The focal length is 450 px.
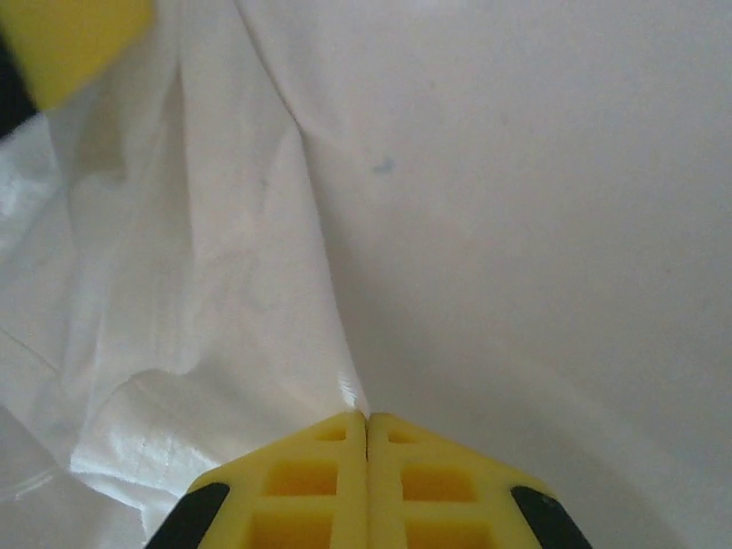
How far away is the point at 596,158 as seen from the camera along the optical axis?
9.7cm

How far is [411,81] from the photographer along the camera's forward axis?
114 millimetres

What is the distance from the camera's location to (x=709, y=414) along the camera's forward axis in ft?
0.30

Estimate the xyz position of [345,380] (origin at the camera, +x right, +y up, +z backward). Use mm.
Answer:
(-5, -31, -131)

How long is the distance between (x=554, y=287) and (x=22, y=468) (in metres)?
0.27

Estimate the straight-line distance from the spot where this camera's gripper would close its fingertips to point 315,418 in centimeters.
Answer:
4.7

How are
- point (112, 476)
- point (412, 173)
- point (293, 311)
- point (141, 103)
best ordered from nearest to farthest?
point (412, 173), point (293, 311), point (141, 103), point (112, 476)

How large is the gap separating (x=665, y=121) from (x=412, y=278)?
65 mm

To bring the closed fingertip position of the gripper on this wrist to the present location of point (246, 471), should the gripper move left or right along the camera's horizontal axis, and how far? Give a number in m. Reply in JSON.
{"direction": "left", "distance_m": 0.019}

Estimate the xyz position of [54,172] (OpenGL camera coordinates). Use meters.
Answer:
(-0.131, 0.043, -0.188)

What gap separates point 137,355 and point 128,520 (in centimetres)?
8.3

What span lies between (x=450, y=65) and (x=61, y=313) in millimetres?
191

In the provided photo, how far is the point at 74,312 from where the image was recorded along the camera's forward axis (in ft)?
0.63

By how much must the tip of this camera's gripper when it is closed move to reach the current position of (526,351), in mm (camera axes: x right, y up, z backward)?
(38, 15, -15)

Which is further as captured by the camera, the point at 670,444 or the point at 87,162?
the point at 87,162

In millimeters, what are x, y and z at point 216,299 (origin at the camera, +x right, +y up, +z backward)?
(-50, -8, -153)

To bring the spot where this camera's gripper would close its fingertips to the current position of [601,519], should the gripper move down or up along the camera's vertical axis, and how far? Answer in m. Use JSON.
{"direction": "down", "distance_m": 0.024}

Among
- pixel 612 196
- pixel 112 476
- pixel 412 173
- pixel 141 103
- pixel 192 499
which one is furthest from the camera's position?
pixel 112 476

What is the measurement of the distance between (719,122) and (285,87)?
10.6 centimetres

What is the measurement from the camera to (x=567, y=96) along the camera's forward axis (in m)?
0.10

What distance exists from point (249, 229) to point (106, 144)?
3.08 inches

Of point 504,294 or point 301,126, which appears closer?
point 504,294

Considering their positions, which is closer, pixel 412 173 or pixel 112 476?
pixel 412 173

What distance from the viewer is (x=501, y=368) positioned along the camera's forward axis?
4.41 inches

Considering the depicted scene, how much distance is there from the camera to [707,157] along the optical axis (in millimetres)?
88

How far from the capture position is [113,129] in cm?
17.0

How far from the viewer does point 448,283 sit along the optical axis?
0.12 meters
